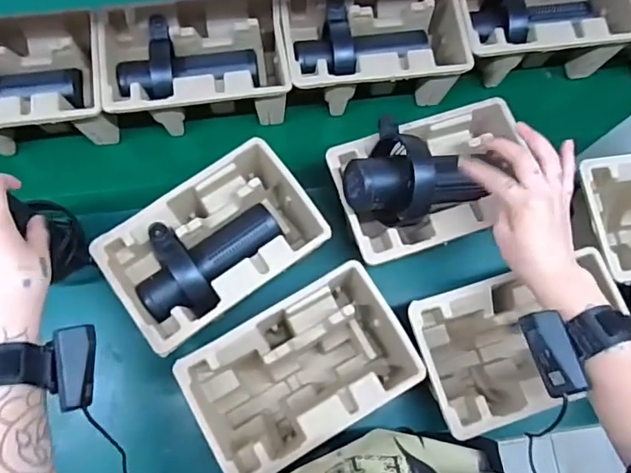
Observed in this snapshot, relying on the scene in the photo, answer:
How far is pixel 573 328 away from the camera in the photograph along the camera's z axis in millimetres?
444

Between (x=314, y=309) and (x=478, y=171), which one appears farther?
(x=314, y=309)

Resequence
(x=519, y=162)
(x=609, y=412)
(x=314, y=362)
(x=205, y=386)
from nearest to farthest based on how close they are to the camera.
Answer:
(x=609, y=412) → (x=519, y=162) → (x=205, y=386) → (x=314, y=362)

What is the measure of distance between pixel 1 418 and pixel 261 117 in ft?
1.52

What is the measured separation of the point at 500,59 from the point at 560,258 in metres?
0.32

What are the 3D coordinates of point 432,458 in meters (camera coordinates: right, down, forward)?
(0.096, 0.183, 0.416)

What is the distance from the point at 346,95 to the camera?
0.66 metres

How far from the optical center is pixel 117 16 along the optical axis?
62.6 centimetres

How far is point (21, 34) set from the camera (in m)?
0.64

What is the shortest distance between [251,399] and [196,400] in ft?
0.36

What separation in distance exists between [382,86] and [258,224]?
0.29 m

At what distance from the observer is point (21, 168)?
0.69m

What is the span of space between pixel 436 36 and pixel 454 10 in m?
0.06

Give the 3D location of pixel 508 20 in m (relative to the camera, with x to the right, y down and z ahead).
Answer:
(0.245, -0.274, 0.650)

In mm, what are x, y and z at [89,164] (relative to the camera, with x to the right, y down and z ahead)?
(-312, -100, 696)

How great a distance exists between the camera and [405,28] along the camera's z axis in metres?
0.67

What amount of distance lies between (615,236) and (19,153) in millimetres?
805

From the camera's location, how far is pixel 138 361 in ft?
2.14

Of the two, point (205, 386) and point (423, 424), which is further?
point (423, 424)

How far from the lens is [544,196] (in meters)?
0.47

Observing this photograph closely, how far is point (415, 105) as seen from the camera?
0.72m

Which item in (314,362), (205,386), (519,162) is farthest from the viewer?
(314,362)
